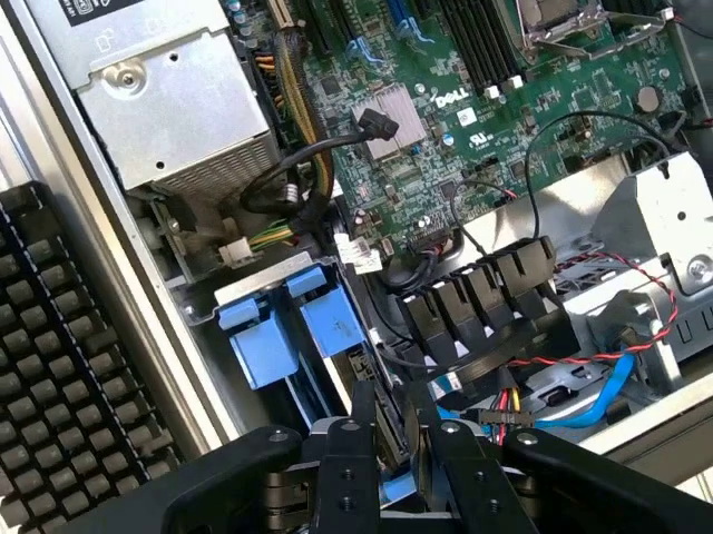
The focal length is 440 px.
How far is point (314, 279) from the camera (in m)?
0.188
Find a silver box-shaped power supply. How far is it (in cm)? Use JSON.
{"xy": [152, 69], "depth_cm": 17.1}
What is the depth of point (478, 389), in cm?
25.8
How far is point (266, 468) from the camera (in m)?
0.096
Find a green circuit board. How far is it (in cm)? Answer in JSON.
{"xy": [563, 83], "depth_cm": 34.8}
